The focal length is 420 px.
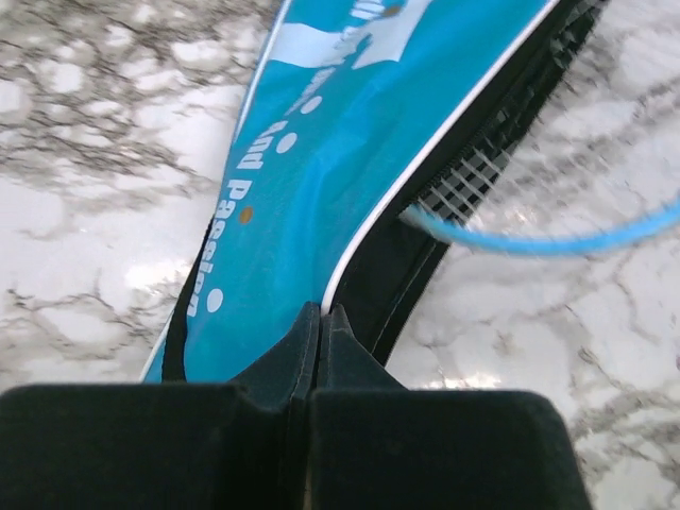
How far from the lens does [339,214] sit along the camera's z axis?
15.7cm

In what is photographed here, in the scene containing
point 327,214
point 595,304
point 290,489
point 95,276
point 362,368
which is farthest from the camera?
point 595,304

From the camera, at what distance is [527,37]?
0.15 metres

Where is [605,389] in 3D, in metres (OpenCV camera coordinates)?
(0.182, 0.090, 0.285)

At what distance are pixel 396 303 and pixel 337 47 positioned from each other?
0.533 ft

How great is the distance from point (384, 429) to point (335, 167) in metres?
0.15

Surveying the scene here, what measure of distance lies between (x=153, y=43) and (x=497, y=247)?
10.88 inches

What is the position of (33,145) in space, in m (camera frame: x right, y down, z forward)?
(-0.205, -0.076, 0.273)

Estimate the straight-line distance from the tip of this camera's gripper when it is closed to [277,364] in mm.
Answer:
60

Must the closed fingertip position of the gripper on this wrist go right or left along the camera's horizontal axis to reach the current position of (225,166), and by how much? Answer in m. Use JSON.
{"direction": "left", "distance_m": 0.068}

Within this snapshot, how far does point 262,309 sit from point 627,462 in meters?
0.28

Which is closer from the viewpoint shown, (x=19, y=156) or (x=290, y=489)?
(x=290, y=489)

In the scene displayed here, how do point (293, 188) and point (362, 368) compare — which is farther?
point (293, 188)

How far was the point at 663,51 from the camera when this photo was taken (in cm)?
30.9

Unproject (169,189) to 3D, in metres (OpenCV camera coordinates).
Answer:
(-0.116, -0.047, 0.276)

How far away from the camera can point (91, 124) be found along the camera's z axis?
27.6 centimetres

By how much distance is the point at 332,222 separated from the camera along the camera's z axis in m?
0.16

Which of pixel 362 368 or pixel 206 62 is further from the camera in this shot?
pixel 206 62

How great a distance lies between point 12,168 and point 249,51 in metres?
0.17

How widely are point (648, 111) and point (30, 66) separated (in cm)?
43.8

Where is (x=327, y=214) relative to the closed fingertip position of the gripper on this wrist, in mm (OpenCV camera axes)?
(1, -37, 13)

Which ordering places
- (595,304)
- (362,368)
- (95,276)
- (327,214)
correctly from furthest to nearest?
(595,304) → (95,276) → (327,214) → (362,368)

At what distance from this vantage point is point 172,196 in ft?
0.91

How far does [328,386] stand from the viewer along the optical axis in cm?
7.8

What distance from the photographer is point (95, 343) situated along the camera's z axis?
26.6cm

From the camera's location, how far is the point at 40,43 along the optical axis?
278mm

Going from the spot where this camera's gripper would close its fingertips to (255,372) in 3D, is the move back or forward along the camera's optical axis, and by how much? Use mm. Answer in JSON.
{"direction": "back", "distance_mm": 63}
